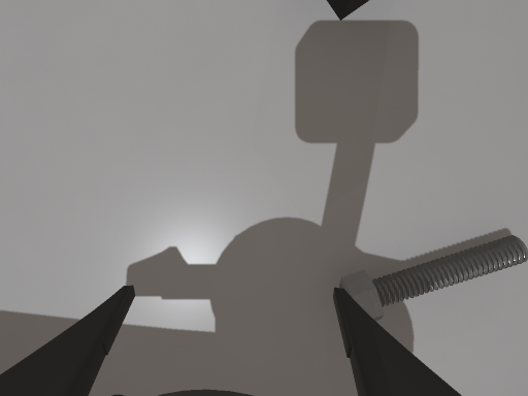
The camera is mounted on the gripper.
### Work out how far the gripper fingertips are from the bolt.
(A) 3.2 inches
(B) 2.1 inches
(A)

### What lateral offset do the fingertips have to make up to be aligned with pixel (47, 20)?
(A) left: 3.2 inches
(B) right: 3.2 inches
(A)

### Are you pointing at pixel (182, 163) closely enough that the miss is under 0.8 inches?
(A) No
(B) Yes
(A)

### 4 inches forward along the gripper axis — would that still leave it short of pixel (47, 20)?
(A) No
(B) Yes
(A)

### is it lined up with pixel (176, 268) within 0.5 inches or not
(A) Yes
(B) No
(B)

